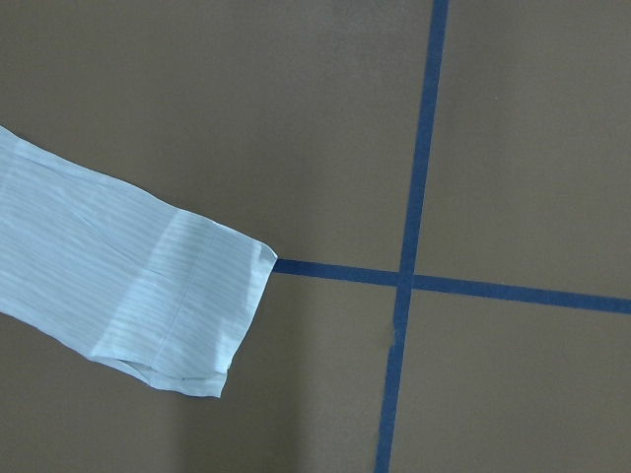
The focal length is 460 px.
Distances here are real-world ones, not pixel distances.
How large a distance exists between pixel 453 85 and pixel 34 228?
0.304 m

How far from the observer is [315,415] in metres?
0.314

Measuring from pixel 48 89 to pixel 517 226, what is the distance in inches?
13.19

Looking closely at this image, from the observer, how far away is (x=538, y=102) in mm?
296

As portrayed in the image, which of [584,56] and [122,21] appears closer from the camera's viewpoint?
[584,56]

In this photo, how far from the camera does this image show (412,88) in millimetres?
302

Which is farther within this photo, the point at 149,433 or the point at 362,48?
the point at 149,433

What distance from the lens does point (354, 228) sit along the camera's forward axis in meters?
0.307

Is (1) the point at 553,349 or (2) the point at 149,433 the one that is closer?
(1) the point at 553,349

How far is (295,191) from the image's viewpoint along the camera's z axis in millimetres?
310

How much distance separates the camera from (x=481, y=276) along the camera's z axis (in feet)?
0.993

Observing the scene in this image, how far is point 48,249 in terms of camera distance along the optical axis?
0.320m

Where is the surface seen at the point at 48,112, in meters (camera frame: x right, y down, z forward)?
(-0.189, -0.086, 0.320)

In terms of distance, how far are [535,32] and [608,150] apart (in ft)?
0.296

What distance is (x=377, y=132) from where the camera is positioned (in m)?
0.304

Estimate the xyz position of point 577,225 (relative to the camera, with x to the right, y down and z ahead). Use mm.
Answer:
(170, -6, 297)

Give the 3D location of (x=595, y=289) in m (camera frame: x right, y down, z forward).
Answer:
(0.182, 0.035, 0.298)

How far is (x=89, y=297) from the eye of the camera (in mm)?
317

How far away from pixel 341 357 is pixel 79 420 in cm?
19.5

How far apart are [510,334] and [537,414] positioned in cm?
5.7

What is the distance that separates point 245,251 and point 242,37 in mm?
145
